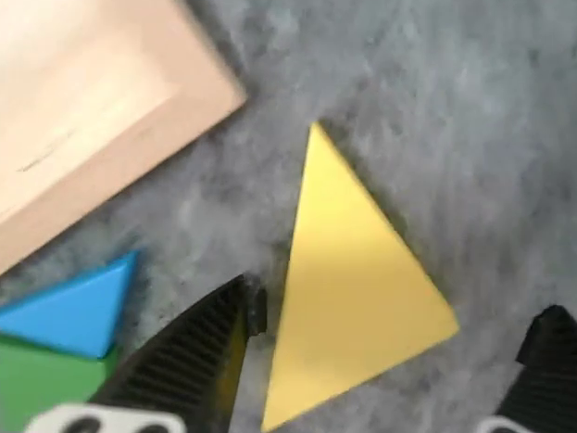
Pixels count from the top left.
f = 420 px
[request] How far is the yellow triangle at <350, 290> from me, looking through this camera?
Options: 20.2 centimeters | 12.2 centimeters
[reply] 12.2 centimeters
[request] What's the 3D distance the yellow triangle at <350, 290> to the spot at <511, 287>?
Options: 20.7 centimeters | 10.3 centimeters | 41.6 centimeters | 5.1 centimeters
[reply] 5.1 centimeters
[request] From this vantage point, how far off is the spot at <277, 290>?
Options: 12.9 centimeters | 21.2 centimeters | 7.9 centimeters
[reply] 12.9 centimeters
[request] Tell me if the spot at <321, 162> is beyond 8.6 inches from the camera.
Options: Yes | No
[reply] No
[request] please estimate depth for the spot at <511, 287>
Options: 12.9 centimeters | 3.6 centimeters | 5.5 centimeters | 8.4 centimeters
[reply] 12.9 centimeters
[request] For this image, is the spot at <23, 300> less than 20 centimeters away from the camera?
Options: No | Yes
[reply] Yes
